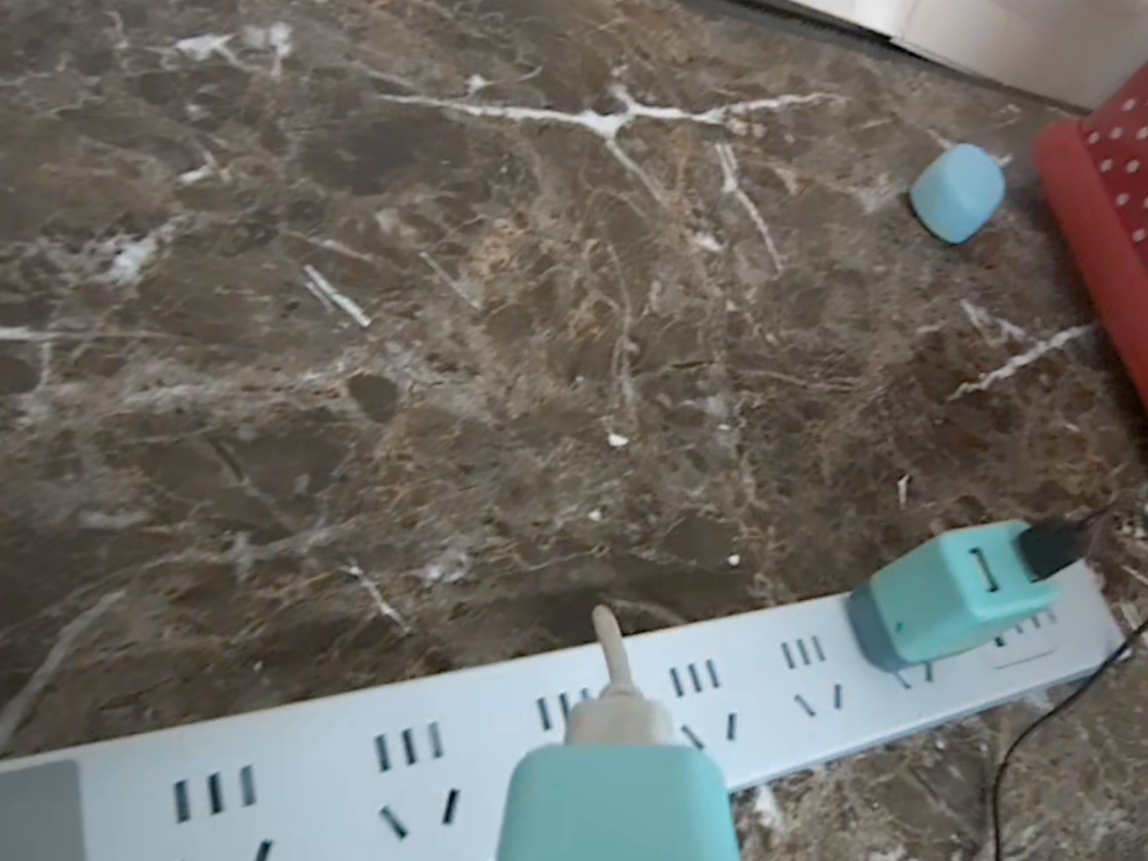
> Which is further off, the turquoise block-shaped plastic USB adapter near (967, 581) or the white power strip near (257, 826)?
[1] the white power strip
[2] the turquoise block-shaped plastic USB adapter
[2] the turquoise block-shaped plastic USB adapter
> The turquoise block-shaped plastic USB adapter near (967, 581), length end to end?
[1] 0.118 m
[2] 0.024 m
[3] 0.069 m
[4] 0.041 m
[3] 0.069 m
> Distance between the white power strip near (257, 826) and the turquoise block-shaped plastic USB adapter near (967, 581) please
[1] 0.099 m
[2] 0.362 m
[3] 0.189 m
[4] 0.694 m
[3] 0.189 m
